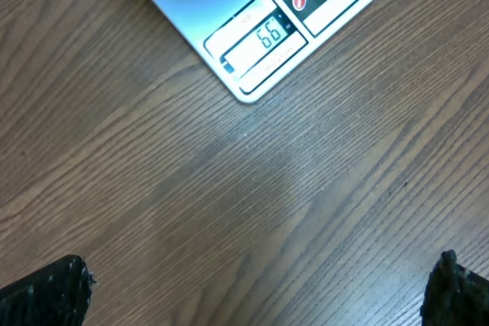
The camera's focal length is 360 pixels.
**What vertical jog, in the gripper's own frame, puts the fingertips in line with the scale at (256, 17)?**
The gripper's vertical error to the scale at (256, 17), expressed in its own frame, is 42 millimeters up.

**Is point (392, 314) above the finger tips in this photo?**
No.

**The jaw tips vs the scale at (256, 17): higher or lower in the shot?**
The jaw tips are lower in the shot.

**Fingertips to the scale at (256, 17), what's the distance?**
The separation between the fingertips and the scale at (256, 17) measures 237 millimeters.

